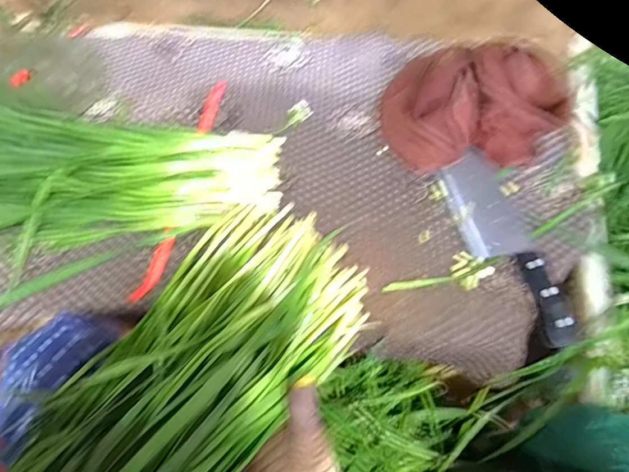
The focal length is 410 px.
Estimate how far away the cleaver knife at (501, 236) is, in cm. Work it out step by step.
Edges: (456, 160), (559, 347)
Actual size across the line of sight ≈ 23.1 cm
Size in pixels = √((559 − 456)² + (347 − 160)²) = 213 px
Distance from the camera = focal length × actual size ÷ size in pixels = 410 × 23.1 ÷ 213 = 44.5 cm
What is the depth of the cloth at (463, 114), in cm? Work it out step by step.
Edges: (380, 112), (570, 101)
Actual size across the line of sight ≈ 23.6 cm
Size in pixels = √((570 − 380)² + (112 − 101)²) = 190 px
Distance from the camera = focal length × actual size ÷ size in pixels = 410 × 23.6 ÷ 190 = 50.9 cm
